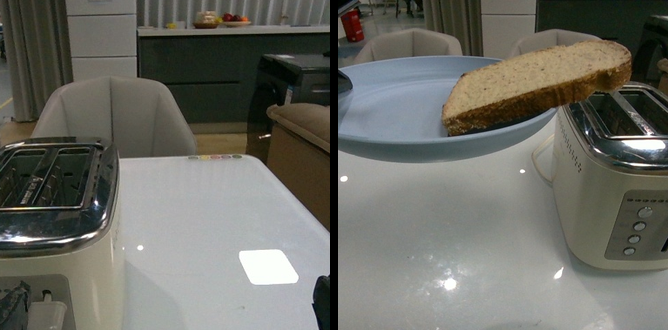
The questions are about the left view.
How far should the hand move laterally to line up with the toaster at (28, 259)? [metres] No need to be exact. Approximately 0.08 m to the left.
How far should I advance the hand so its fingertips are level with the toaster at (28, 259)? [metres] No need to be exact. About 0.12 m along the axis.
